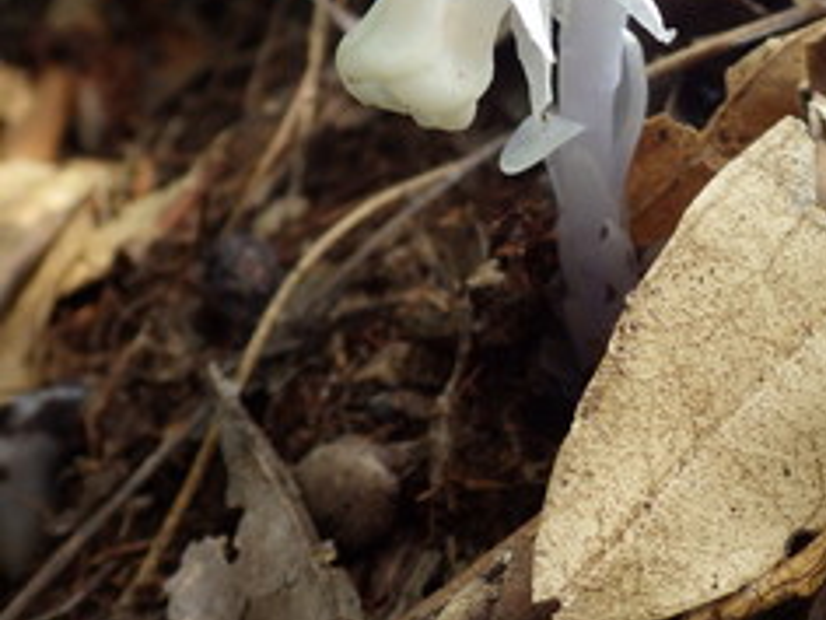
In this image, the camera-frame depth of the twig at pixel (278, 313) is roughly 21 cm.
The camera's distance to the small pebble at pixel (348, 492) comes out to 19 cm.
